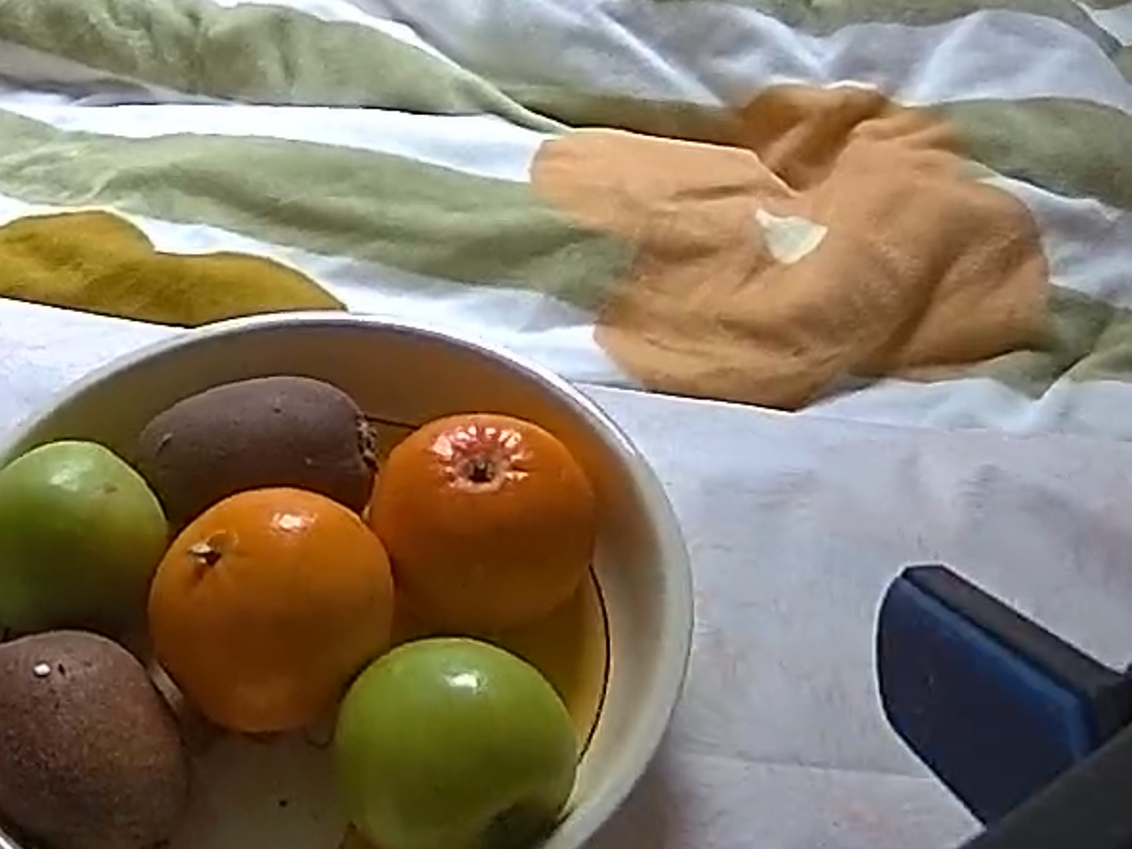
Quick one: is the big orange near (268, 605) under 3 centimetres wide?
no
Compute the depth of the quilted bedspread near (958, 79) in camera coordinates. Report lengths in cm. Roughly is fine. Digits only.
78
how far away is the big orange near (268, 605) from the quilted bedspread near (958, 79)
Report lengths in cm. Roughly is fine. Digits only.
61
